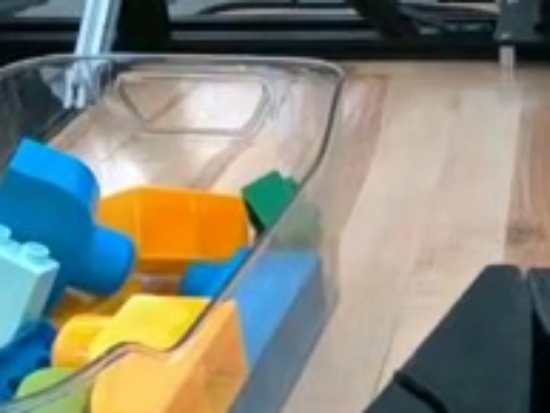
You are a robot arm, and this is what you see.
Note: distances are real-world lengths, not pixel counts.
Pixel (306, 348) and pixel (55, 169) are 12.6cm apart.
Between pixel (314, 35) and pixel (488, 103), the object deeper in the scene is pixel (314, 35).
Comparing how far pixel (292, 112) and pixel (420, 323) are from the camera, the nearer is pixel (420, 323).
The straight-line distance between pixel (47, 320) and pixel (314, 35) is 48.5cm.
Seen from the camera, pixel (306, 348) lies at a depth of 40.4cm.
